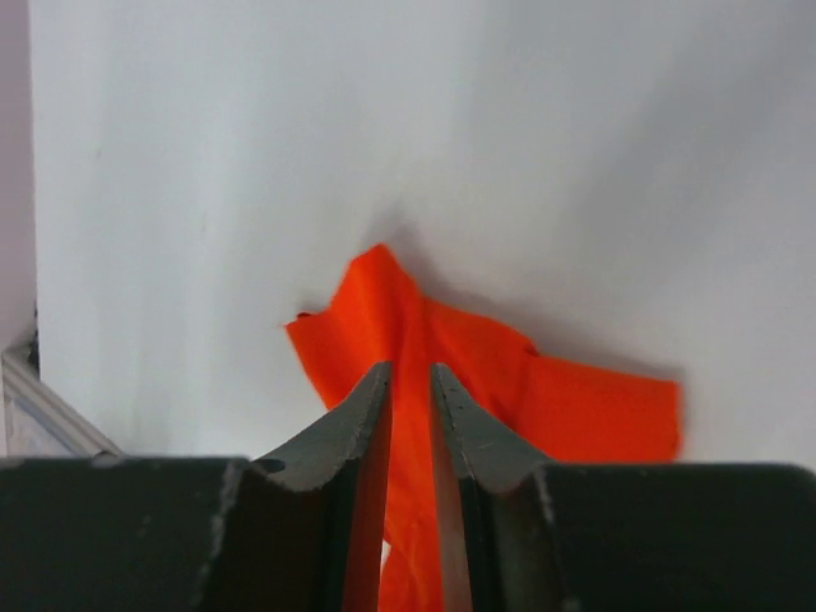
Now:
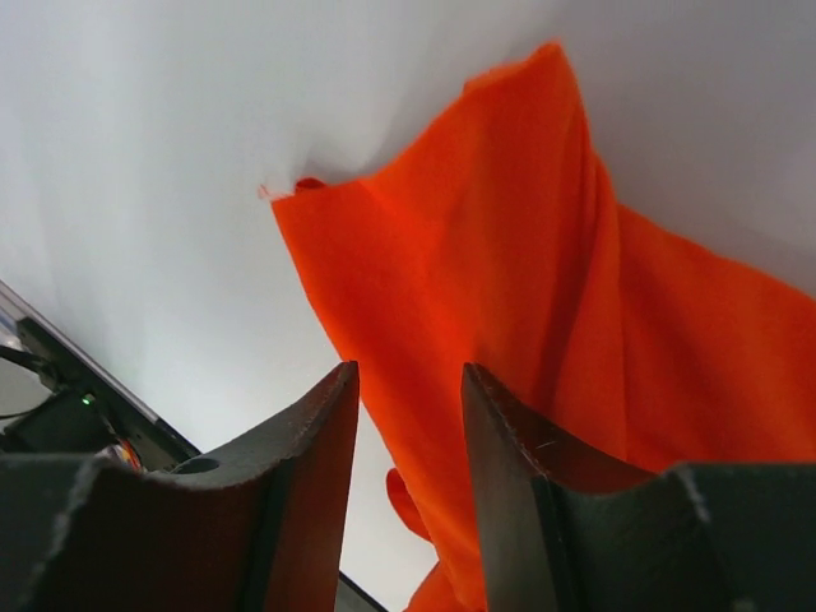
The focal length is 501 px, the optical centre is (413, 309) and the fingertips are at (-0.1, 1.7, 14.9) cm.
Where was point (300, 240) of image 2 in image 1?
[298, 341]
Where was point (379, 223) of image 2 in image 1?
[338, 328]
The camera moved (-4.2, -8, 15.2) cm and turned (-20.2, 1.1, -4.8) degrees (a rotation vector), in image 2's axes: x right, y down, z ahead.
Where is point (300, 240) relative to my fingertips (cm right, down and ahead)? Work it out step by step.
In image 1: (298, 341)
Lens distortion: small
With the camera's turn undone = (298, 341) rotated by (20.2, -1.1, 4.8) degrees = (288, 149)
Parallax in y = 149 - 240 = -91 px
Pixels from centre = 149 - 309 = -160 px
Depth = (focal length · move down - pixels from centre · move ahead) / parallax = (501 · (-8) - (-160) · 15.2) / (-91) = (-4008 - (-2432)) / (-91) = -1576 / (-91) = 17.3 cm
Right of the camera = (x - centre x) · depth / focal length = (300 - 413) · 17.3 / 501 = -3.9 cm
Down from the camera = (y - centre y) · depth / focal length = (240 - 309) · 17.3 / 501 = -2.4 cm
Offset = (right, down, depth) - fingertips = (-3.9, -2.4, 17.3) - (-0.1, 1.7, 14.9) = (-3.8, -4.1, 2.4) cm
Is that point where the fingertips would close? no
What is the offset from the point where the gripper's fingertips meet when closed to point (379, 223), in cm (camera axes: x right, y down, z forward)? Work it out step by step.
In image 1: (338, 328)
Lens distortion: small
With the camera's turn undone = (338, 328) rotated by (20.2, -1.1, 4.8) degrees = (330, 139)
Parallax in y = 139 - 223 = -84 px
Pixels from centre = 139 - 309 = -170 px
Depth = (focal length · move down - pixels from centre · move ahead) / parallax = (501 · (-8) - (-170) · 15.2) / (-84) = (-4008 - (-2584)) / (-84) = -1424 / (-84) = 17.0 cm
Right of the camera = (x - centre x) · depth / focal length = (379 - 413) · 17.0 / 501 = -1.2 cm
Down from the camera = (y - centre y) · depth / focal length = (223 - 309) · 17.0 / 501 = -2.9 cm
Offset = (right, down, depth) - fingertips = (-1.2, -2.9, 17.0) - (-0.1, 1.7, 14.9) = (-1.1, -4.6, 2.1) cm
Is that point where the fingertips would close? no
